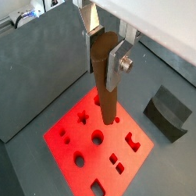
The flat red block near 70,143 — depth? 344mm from the camera.
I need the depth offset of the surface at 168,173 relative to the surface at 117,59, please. Looks like 258mm.
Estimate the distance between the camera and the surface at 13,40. I'd estimate 369mm.
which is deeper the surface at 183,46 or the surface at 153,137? The surface at 153,137 is further away.
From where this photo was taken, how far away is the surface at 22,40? Somewhere near 381mm.
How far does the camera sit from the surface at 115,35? I'd say 133mm.
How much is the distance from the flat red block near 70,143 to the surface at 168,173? approx 302mm
